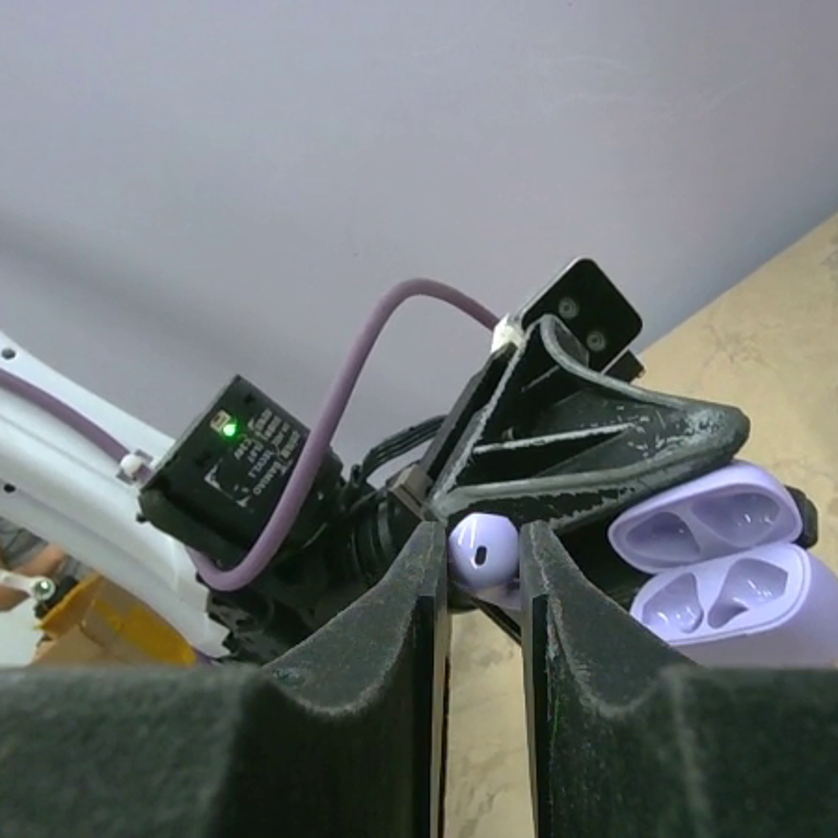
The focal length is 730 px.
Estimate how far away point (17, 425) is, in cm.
32.2
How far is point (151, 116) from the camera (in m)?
0.585
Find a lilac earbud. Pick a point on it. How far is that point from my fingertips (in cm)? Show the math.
Where the fingertips would meet: at (485, 534), depth ≈ 15.0 cm
Lilac earbud: at (485, 540), depth ≈ 14.1 cm
Forward = object depth − fingertip depth = 14.1 − 15.0 = -0.9 cm
Right of the fingertips ≈ 0.0 cm
Down from the fingertips ≈ 0.0 cm
Straight-line distance = √(forward² + right² + down²) = √((-0.9)² + 0.0² + 0.0²) = 0.9 cm
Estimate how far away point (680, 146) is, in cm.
59.5
